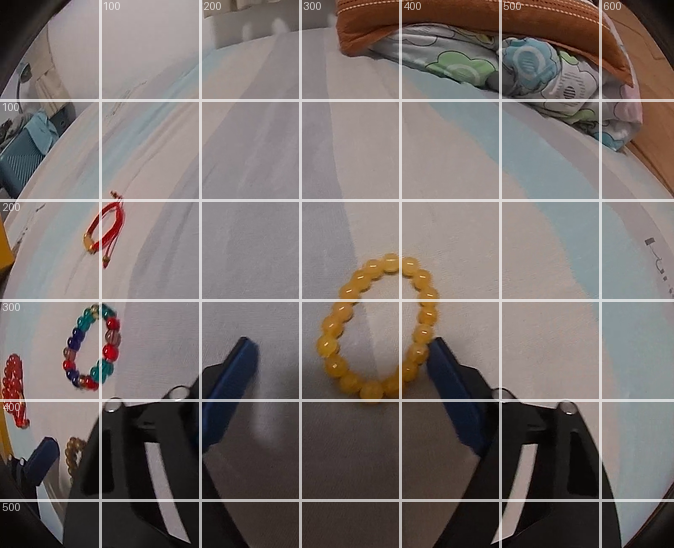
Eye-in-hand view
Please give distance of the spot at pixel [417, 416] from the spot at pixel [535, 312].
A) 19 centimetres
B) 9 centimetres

B)

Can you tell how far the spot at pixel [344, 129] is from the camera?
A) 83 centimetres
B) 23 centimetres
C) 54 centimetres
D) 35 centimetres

B)

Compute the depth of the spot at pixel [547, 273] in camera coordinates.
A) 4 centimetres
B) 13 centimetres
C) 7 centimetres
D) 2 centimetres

B)

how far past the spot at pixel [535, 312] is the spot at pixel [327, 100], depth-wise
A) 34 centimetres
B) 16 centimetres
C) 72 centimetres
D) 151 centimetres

B)

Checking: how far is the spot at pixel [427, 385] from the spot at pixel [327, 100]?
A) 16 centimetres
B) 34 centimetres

B)

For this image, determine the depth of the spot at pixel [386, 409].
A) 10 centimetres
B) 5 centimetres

A)

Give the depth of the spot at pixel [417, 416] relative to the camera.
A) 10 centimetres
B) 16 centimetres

A)

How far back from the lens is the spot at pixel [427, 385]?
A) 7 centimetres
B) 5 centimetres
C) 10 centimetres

C)

